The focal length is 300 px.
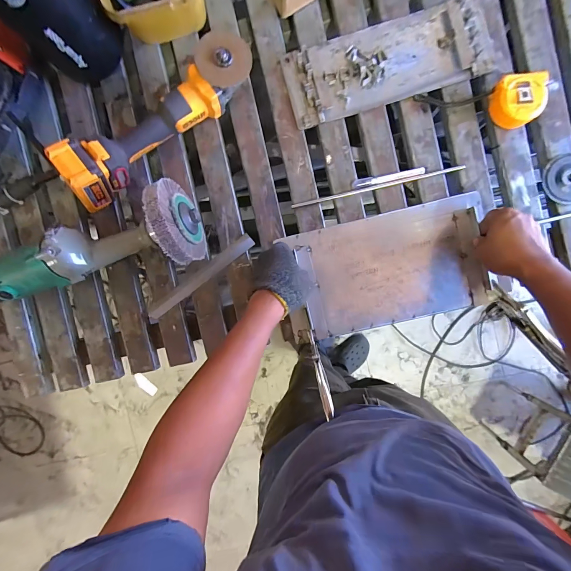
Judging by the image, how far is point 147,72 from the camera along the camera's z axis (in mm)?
557

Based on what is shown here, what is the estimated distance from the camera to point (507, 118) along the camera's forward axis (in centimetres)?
51.0

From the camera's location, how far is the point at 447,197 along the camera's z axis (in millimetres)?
550

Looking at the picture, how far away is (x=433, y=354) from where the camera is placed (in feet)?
4.604

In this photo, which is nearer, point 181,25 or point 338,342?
point 181,25

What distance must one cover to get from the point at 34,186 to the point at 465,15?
0.821 m

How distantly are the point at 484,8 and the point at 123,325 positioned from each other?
863mm

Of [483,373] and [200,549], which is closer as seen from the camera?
[200,549]

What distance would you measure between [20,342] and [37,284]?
155 millimetres

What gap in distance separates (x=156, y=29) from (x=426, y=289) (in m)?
0.645

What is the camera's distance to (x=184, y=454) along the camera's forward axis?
339mm

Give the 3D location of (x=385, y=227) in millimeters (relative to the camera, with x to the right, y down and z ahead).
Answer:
(183, -107, 553)

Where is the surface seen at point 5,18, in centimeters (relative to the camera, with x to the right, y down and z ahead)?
(-38.3, -36.5, 41.5)

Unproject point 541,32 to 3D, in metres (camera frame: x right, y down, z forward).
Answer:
(0.448, -0.442, 0.528)

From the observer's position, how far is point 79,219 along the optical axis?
22.96 inches

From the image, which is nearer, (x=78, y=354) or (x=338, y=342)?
(x=78, y=354)

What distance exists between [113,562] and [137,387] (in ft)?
4.735

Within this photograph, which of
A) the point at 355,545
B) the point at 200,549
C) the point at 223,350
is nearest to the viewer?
the point at 355,545

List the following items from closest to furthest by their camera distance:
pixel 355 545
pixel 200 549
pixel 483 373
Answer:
1. pixel 355 545
2. pixel 200 549
3. pixel 483 373

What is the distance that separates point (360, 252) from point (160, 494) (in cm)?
45.8

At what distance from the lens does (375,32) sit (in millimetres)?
536

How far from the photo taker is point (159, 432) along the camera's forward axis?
0.355 metres

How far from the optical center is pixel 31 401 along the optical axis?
1556 mm
